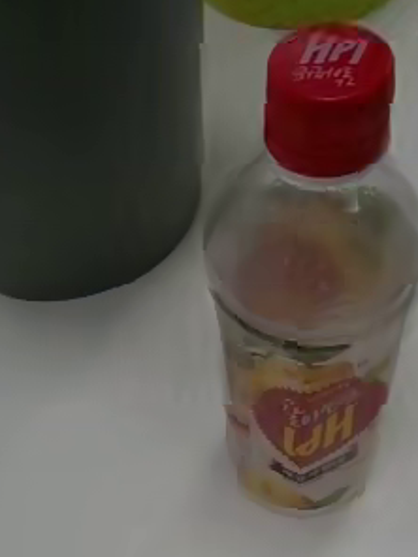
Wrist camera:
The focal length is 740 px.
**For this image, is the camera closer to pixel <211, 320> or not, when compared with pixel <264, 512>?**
No

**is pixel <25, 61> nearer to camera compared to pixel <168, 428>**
Yes

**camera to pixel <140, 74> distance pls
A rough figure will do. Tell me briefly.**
Roughly 32 centimeters.

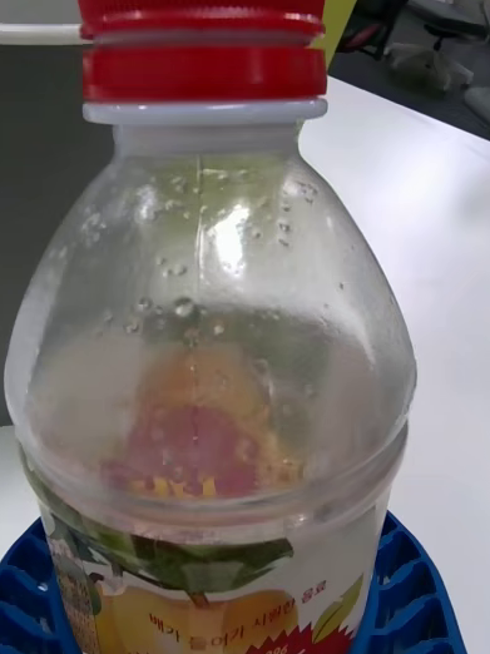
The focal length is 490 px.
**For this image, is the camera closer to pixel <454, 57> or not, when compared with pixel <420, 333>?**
No

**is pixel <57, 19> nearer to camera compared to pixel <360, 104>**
Yes

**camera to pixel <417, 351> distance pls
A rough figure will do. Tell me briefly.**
Roughly 43 centimeters.

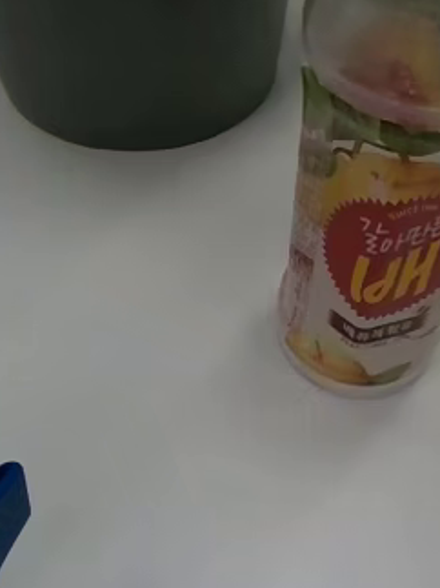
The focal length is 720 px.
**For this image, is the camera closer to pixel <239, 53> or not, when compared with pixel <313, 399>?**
No

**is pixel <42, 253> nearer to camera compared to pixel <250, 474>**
No

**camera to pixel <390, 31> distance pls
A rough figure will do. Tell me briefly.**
Roughly 16 centimeters.

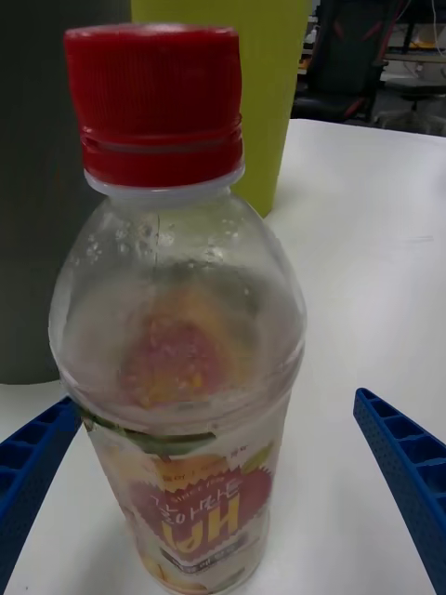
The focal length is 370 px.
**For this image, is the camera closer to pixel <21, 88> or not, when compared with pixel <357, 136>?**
Yes

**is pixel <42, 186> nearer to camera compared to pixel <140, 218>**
No

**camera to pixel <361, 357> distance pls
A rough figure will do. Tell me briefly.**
Roughly 28 centimeters.

